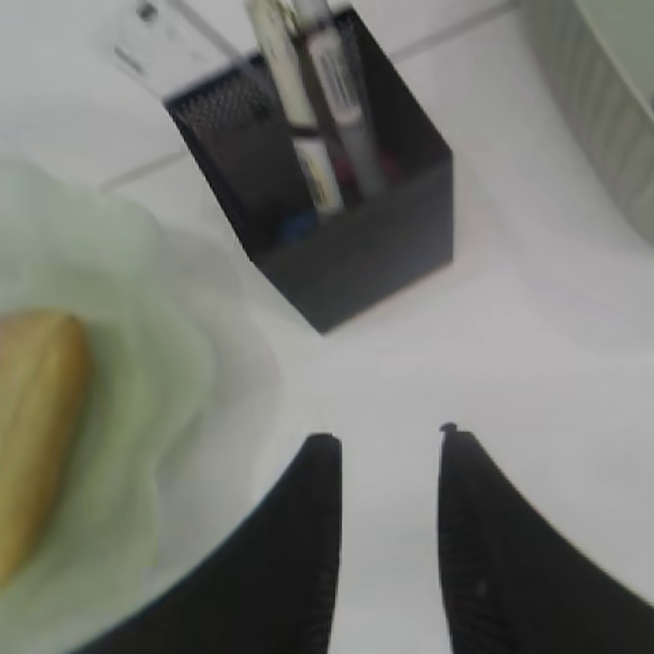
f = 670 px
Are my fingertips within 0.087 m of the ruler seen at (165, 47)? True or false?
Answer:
False.
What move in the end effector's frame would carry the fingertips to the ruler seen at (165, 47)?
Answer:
Left by 0.068 m, up by 0.072 m, forward by 0.121 m.
